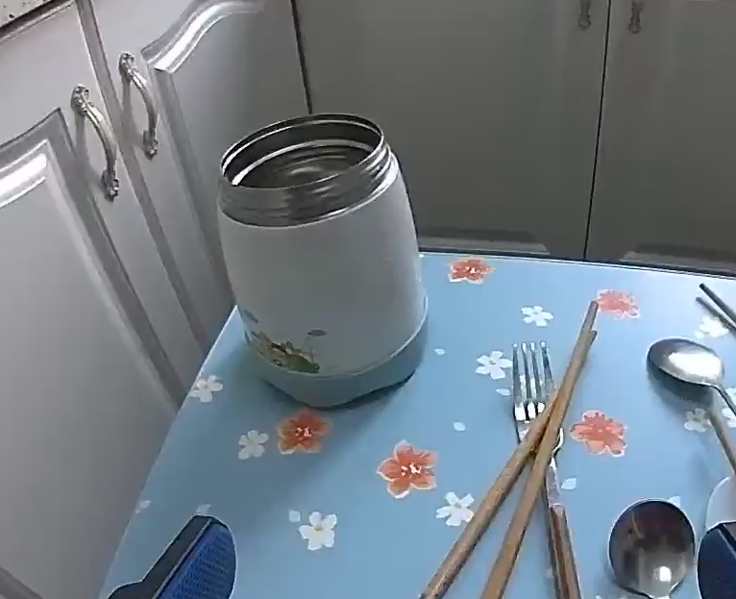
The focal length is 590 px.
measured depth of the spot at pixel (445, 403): 31.1 centimeters.
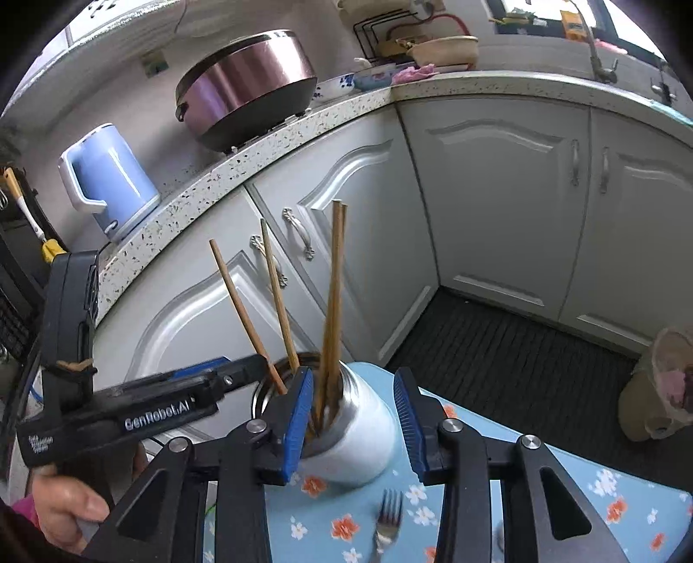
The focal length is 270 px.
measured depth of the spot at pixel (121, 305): 25.6 centimeters.
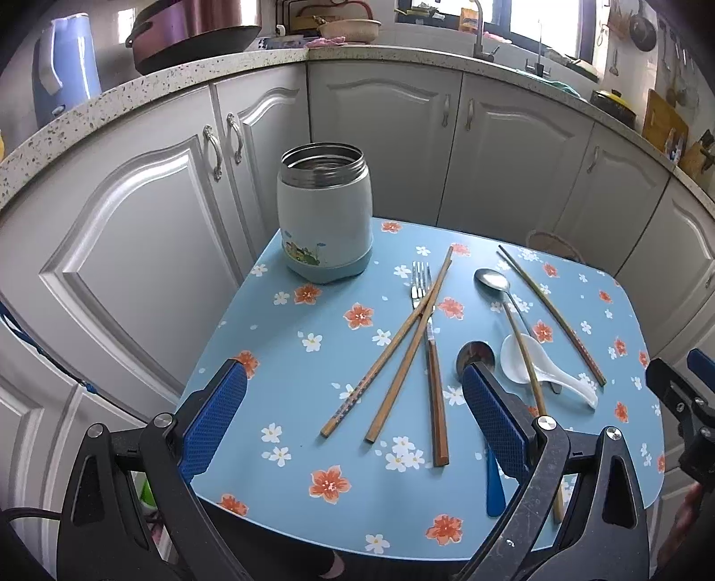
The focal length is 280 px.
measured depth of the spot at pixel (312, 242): 26.2 centimeters.
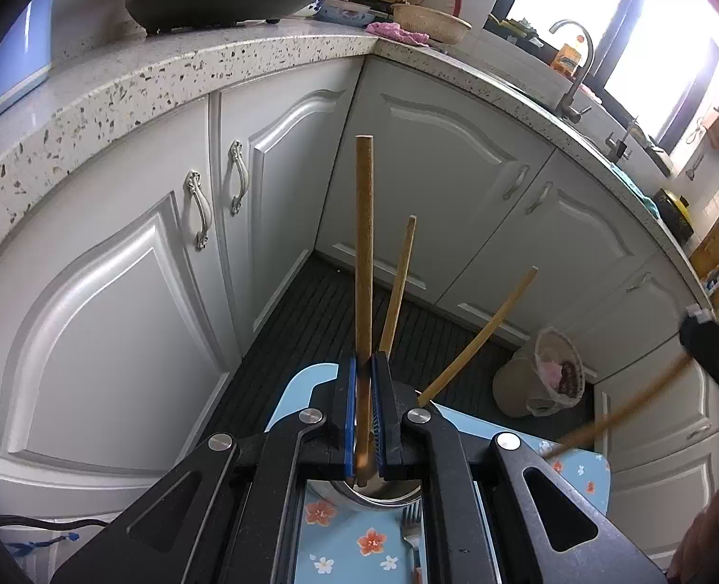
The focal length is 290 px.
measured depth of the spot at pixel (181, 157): 20.5 centimeters.
